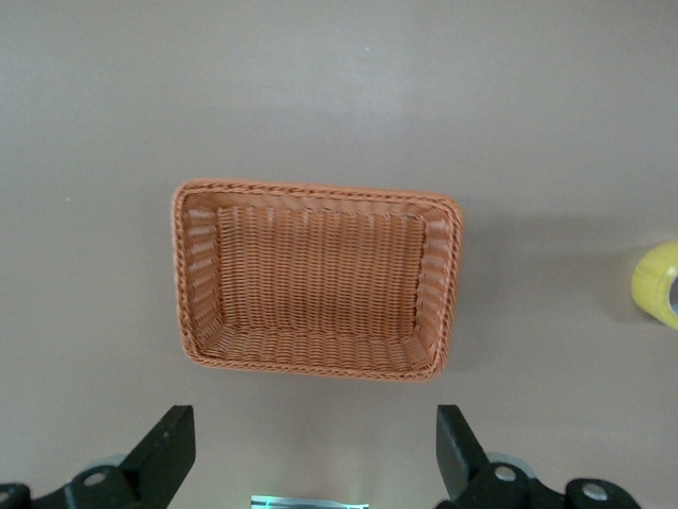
From this photo, how wide is the brown basket (millimetres)? Answer: 239
What is the longest measurement of the brown basket (millimetres)? Answer: 343
